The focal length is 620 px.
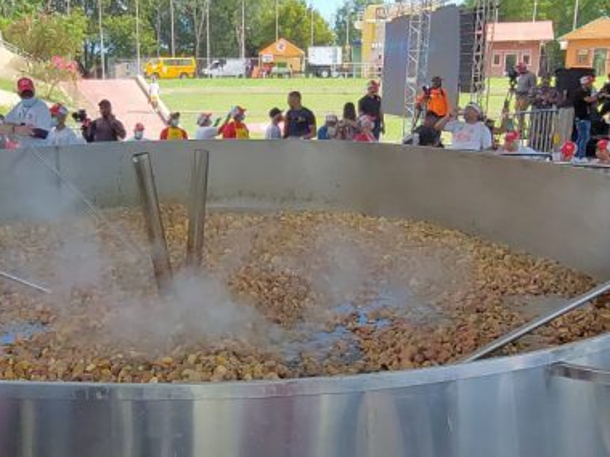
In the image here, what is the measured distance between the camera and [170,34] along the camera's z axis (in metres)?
49.2

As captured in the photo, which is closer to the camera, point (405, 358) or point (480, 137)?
point (405, 358)

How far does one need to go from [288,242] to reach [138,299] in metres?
1.41

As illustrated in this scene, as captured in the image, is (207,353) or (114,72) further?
(114,72)

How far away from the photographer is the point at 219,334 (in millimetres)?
2909

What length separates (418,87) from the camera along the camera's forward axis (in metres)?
10.5

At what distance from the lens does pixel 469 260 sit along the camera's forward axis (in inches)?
162

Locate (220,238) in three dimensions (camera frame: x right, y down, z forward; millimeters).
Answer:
(-612, 69, 4444)

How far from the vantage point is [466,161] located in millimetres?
4599

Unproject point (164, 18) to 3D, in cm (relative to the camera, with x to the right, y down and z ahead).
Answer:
(-1131, -1684, 4917)

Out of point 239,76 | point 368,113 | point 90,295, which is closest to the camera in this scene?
point 90,295

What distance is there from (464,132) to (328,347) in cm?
409

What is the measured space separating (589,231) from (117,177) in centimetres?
356

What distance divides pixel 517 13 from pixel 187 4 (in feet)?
87.5

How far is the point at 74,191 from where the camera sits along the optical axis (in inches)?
195

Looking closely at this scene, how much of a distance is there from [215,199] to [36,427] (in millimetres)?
4534

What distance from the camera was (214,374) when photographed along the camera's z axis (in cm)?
239

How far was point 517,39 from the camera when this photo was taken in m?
41.7

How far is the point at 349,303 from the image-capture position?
3453 mm

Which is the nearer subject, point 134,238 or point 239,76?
point 134,238

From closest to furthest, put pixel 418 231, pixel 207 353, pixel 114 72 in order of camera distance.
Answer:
pixel 207 353 < pixel 418 231 < pixel 114 72

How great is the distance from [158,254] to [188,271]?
41 cm

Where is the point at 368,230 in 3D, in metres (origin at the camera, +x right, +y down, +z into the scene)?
(0.47, 0.01, 4.77)
